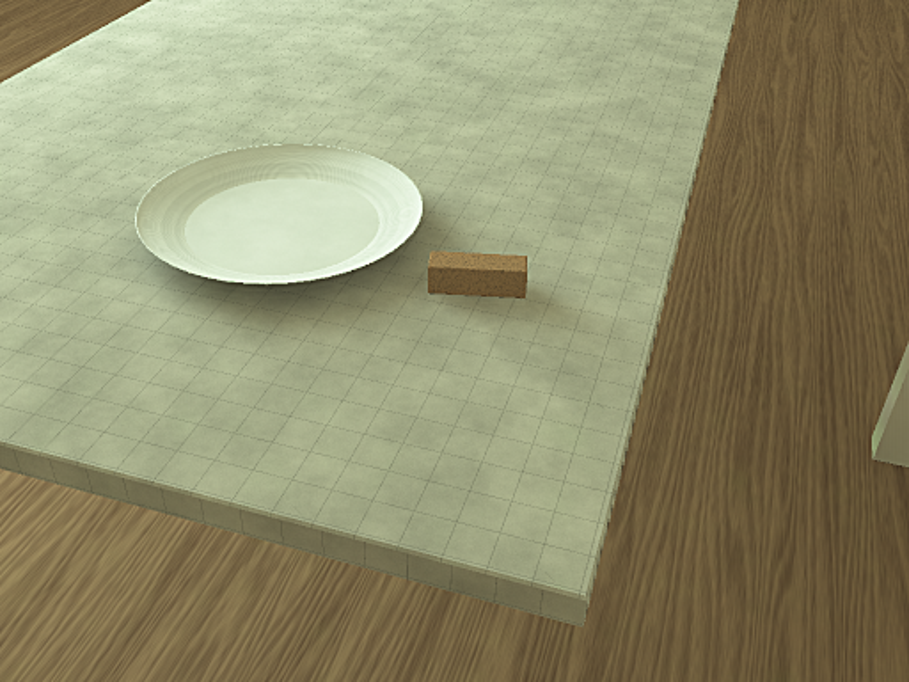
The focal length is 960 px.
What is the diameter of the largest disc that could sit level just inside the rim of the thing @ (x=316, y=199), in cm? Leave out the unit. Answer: 26.7
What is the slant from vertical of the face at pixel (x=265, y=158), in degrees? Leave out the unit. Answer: 65
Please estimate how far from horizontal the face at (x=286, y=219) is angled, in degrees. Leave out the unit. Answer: 0
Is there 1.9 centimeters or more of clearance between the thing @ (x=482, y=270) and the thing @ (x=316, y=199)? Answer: Yep
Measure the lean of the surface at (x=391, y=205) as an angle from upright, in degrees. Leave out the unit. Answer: 69
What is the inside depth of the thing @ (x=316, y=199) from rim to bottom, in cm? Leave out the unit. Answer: 1.9
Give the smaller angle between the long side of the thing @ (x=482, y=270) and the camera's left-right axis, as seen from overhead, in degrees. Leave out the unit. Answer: 3
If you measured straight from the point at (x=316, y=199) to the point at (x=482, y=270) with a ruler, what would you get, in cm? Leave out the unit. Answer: 22.8
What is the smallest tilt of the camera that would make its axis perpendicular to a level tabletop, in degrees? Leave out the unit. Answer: 53
